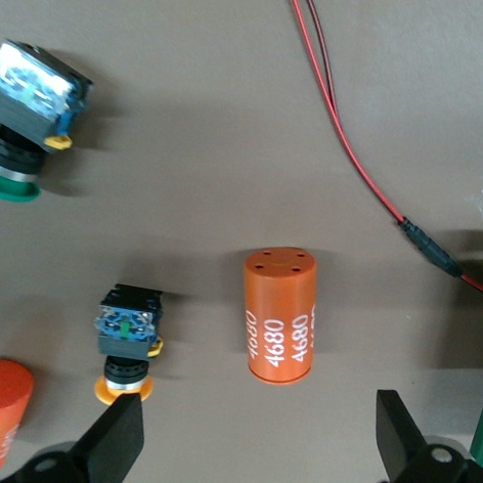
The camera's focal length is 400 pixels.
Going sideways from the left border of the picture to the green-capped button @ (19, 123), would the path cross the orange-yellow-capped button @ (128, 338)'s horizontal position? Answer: no
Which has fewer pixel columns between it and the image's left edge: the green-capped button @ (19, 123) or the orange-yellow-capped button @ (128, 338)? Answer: the green-capped button
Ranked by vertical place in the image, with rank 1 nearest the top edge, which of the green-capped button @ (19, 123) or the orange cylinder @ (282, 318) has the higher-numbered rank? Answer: the orange cylinder
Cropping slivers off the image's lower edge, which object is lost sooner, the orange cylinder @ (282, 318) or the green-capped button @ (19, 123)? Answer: the orange cylinder
